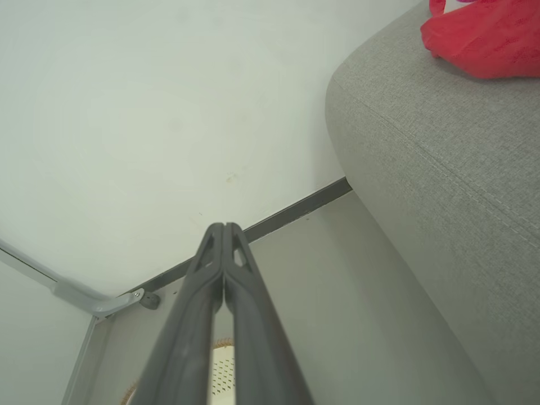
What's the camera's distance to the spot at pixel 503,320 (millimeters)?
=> 197 millimeters
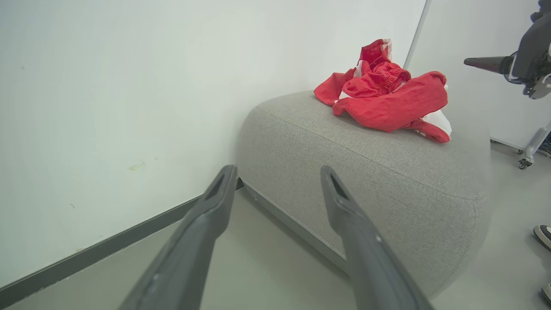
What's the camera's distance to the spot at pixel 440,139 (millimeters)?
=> 401 millimeters
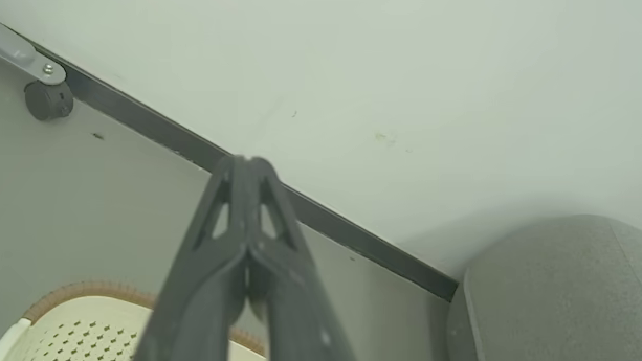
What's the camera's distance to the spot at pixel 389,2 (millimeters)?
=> 644 millimeters
